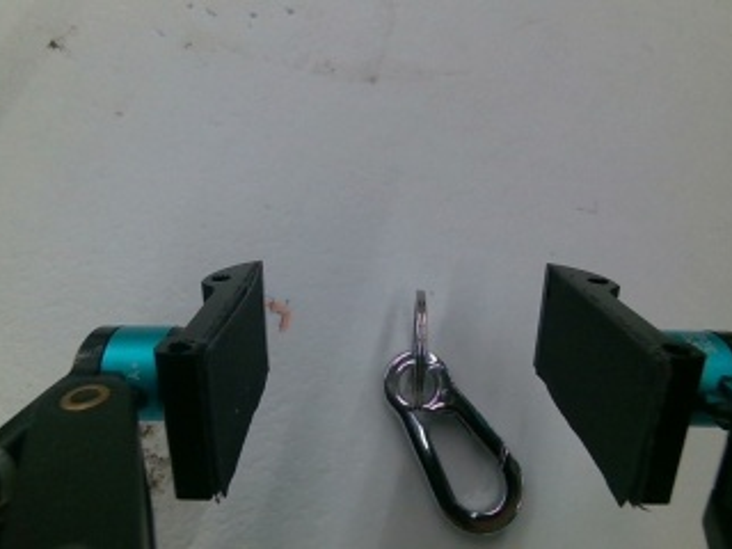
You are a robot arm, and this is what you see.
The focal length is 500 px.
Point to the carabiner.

<454, 442>

